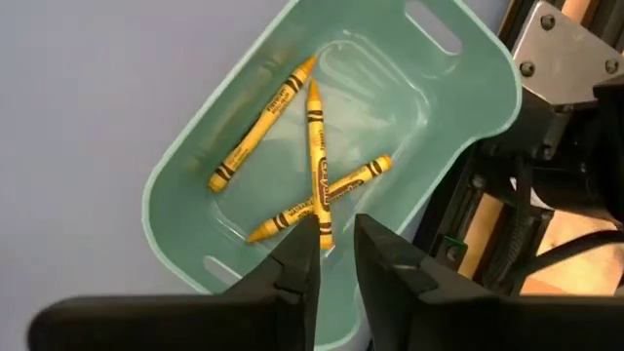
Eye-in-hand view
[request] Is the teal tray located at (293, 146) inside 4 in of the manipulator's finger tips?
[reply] yes
